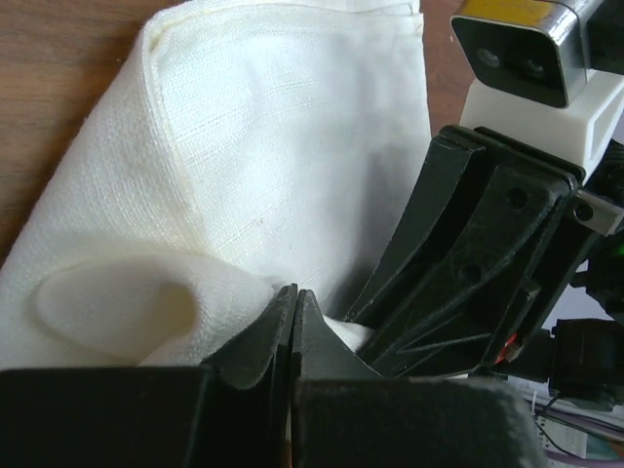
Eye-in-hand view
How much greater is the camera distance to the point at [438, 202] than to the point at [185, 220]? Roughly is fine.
About 60mm
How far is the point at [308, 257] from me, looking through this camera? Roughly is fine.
About 163mm
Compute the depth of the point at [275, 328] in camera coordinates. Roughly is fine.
About 101mm
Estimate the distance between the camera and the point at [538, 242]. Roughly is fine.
About 137mm
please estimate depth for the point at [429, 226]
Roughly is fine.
About 159mm
